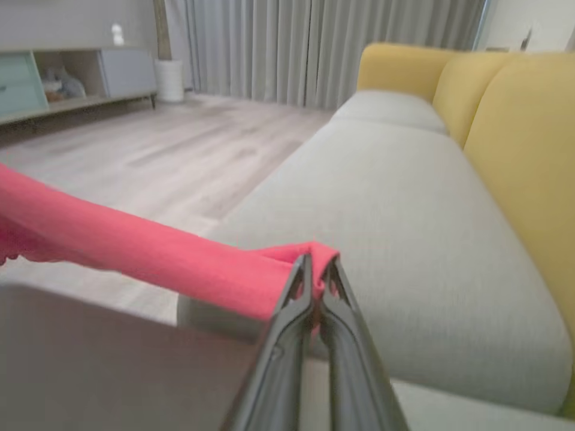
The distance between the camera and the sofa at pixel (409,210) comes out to 52.8 cm.
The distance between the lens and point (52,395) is 22.1 cm.
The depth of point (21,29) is 197.9 cm.
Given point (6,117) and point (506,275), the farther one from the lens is point (6,117).
